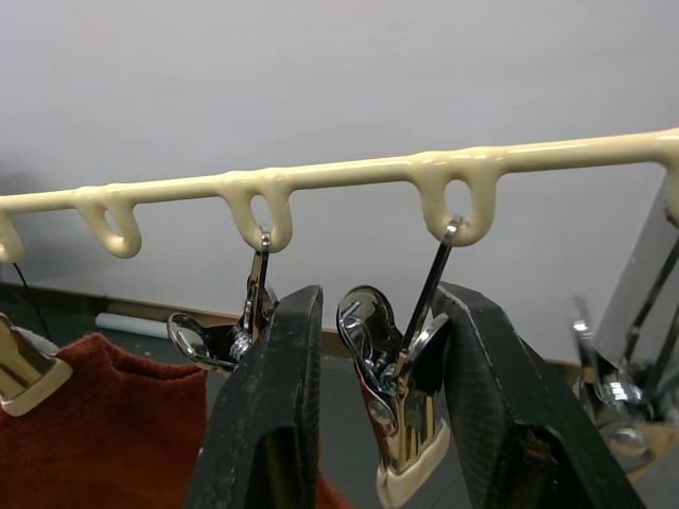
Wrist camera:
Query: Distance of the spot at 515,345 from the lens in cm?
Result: Approximately 7.0 cm.
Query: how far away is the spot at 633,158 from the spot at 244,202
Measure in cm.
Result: Approximately 7.9 cm.
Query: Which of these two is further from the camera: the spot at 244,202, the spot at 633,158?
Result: The spot at 244,202.
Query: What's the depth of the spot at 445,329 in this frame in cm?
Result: Approximately 8.5 cm.
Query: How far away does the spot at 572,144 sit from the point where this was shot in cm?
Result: Approximately 7.8 cm.
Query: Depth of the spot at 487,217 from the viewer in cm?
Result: Approximately 9.0 cm.
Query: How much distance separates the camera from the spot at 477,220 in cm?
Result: Approximately 9.0 cm.
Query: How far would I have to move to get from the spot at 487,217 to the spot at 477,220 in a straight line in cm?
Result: Approximately 0.2 cm.
